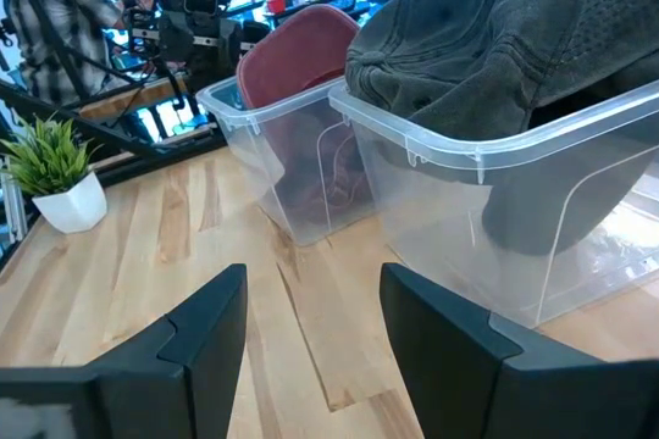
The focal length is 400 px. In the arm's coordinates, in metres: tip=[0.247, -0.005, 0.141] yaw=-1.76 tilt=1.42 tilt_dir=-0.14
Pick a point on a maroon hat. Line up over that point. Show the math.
Maroon hat: at (298, 45)
Going straight down, the gripper lands: below the image
Gap right in the image ≈ 0.012 m
Gap up in the image ≈ 0.410 m
Image right, in the arm's axes = (cos(yaw), sin(yaw)) = (cos(-1.76), sin(-1.76)) = (-0.188, -0.982)
Image up, in the arm's axes = (-sin(yaw), cos(yaw)) = (0.982, -0.188)
Move = gap right × image right + gap up × image up = 0.012 × (-0.188, -0.982) + 0.410 × (0.982, -0.188) = (0.400, -0.089) m
Goal = tip + move = (0.247, -0.005) + (0.400, -0.089) = (0.647, -0.094) m
Length of the move = √(0.400² + (-0.089)²) = 0.410 m
Already lined up (within 0.02 m)? 0.410 ≥ 0.02, so no
